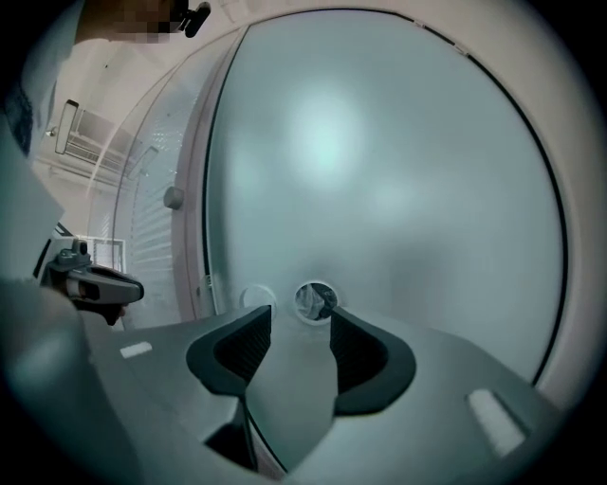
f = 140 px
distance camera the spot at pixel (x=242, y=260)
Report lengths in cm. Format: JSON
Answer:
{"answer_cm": 16.9}
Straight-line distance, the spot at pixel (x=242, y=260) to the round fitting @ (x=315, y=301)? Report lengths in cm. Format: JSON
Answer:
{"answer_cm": 10.0}
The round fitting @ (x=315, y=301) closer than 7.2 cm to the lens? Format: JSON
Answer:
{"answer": false}
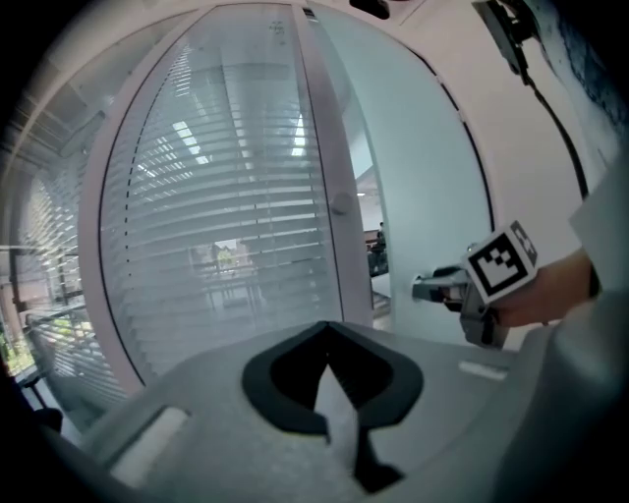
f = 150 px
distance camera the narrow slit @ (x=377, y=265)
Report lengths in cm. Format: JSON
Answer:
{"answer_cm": 332.3}
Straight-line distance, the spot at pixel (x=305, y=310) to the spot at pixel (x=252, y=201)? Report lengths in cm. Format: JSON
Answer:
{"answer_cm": 16.4}
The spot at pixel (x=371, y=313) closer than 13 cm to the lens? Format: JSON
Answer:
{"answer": false}
